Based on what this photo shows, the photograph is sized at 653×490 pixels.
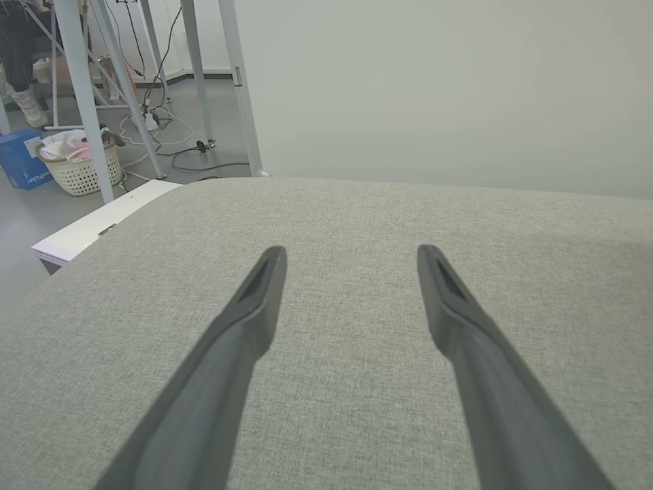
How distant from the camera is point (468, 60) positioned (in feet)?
1.613

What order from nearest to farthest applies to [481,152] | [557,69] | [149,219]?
[149,219]
[557,69]
[481,152]

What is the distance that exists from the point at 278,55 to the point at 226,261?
1.450ft

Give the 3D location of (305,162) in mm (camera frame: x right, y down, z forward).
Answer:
(-44, -172, 686)

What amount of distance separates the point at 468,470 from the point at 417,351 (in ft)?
0.219

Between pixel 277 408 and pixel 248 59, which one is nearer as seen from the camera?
pixel 277 408

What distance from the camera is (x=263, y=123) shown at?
2.161 feet

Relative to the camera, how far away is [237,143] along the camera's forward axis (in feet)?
5.194

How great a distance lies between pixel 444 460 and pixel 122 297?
0.258 m

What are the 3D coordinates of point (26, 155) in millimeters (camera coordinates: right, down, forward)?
(-1142, -340, 1238)

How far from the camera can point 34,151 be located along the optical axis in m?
1.255

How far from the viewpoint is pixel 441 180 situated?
624mm

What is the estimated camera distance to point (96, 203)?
117.8 cm

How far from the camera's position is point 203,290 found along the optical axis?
0.268 meters

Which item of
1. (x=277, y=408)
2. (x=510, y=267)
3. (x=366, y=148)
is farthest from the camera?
(x=366, y=148)

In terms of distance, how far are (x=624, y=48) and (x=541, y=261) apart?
1.357ft

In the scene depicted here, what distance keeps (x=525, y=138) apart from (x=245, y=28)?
514 millimetres

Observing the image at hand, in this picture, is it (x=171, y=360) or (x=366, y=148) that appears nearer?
(x=171, y=360)

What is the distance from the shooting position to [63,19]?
2.471ft

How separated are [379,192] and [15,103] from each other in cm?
281.4

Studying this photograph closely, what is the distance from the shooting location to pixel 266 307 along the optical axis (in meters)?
0.080

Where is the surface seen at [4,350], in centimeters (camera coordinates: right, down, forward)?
(-23.6, 7.7, 24.1)

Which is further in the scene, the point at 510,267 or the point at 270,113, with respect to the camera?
the point at 270,113
